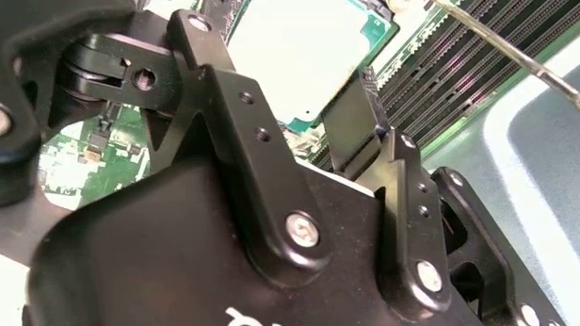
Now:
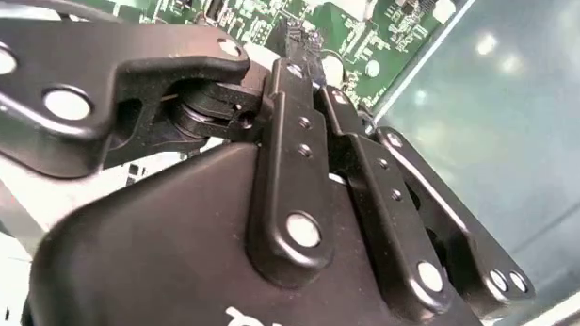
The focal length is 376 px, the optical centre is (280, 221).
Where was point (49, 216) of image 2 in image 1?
out of view
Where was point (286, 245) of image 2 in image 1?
moved
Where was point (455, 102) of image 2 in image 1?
hidden
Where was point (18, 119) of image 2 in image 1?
out of view
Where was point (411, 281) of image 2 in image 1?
moved
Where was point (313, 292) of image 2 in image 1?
moved
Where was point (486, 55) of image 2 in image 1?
hidden
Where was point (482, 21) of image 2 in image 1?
hidden
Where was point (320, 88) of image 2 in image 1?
hidden
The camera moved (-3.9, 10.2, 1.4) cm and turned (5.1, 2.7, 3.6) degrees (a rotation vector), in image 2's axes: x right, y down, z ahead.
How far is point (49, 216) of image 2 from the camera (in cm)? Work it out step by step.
In image 1: out of view, so can't triangulate
Estimated depth ≈ 7.2 cm
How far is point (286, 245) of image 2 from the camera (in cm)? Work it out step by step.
In image 1: it moved, so can't triangulate
Estimated depth ≈ 6.7 cm
